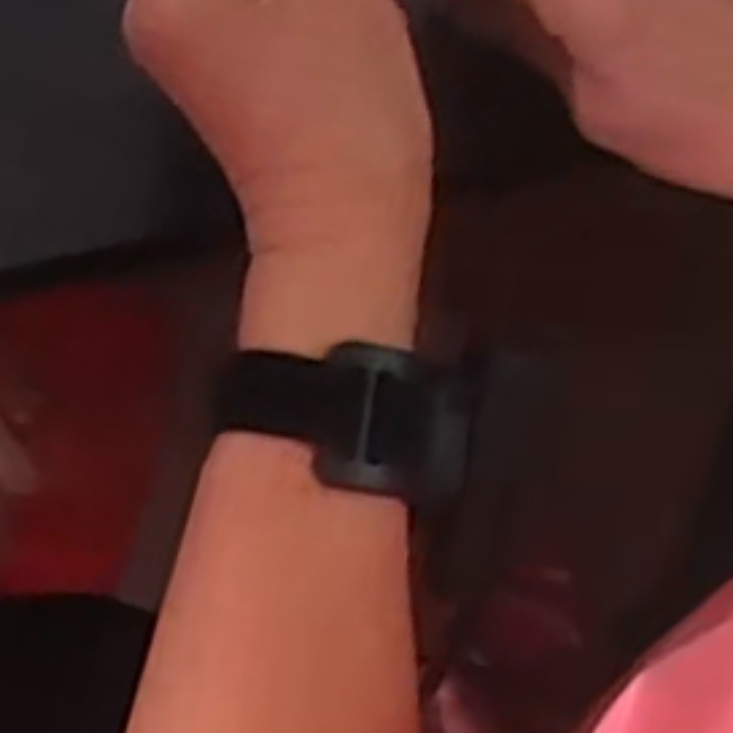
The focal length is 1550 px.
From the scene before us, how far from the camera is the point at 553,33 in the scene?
16.63 inches

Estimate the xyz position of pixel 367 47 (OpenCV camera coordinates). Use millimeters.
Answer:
(0, -82, 390)

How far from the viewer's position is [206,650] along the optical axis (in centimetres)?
35.9

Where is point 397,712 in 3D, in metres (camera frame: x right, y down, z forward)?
(0.007, 0.081, 0.373)

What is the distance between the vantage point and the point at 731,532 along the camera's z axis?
2.749 feet

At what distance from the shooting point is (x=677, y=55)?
1.360 ft

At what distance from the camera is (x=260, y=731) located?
353 millimetres

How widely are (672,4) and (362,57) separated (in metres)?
0.092

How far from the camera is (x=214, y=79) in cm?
38.4

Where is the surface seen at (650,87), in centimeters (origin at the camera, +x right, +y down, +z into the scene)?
(7.7, -7.6, 41.6)

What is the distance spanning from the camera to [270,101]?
1.248ft

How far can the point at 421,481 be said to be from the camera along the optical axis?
0.424 m

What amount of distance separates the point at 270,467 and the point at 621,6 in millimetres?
160

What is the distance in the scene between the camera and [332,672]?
0.366m
